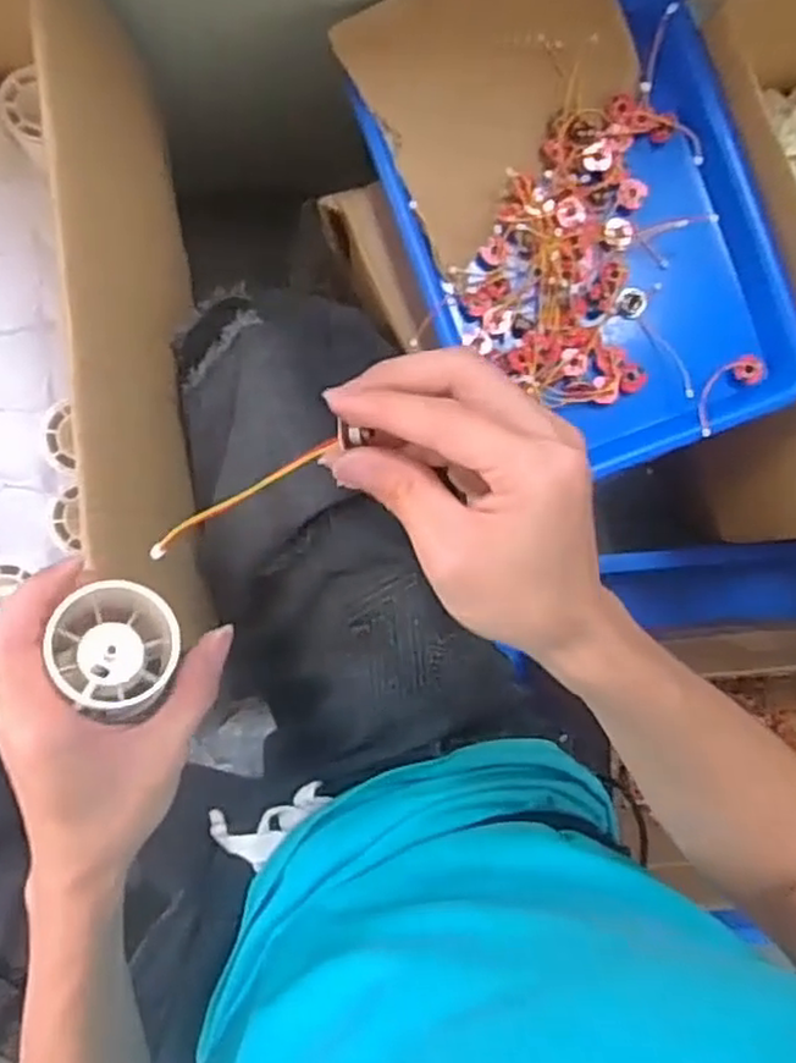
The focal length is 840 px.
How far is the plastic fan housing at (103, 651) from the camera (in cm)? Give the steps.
Edge pixels: (112, 579), (112, 724)
Real size ≈ 6.2 cm
Size in pixels = 724 - 579 = 145 px
Distance = focal length · real size / size in pixels = 840 · 6.2 / 145 = 35.9 cm
